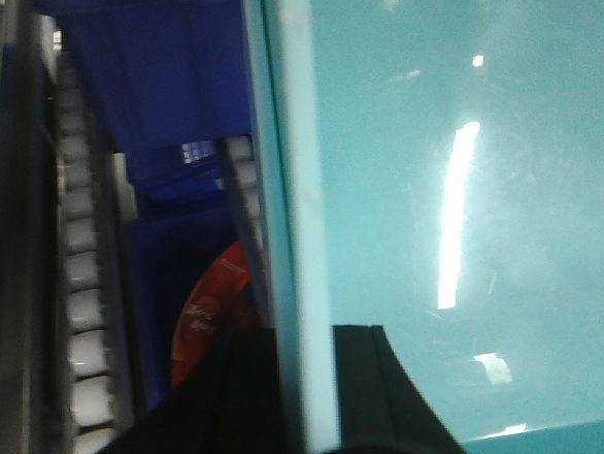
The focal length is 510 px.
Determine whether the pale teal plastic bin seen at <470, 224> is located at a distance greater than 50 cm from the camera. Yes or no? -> No.
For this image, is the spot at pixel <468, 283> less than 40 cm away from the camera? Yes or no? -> Yes.
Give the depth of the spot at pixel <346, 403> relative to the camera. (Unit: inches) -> 3.3 in.
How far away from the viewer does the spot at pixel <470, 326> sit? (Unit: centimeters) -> Close to 20.8 cm.
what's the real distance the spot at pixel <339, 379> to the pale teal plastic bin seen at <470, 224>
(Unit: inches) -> Straight line: 5.2 in.
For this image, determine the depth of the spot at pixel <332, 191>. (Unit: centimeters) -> Around 20.0 cm.
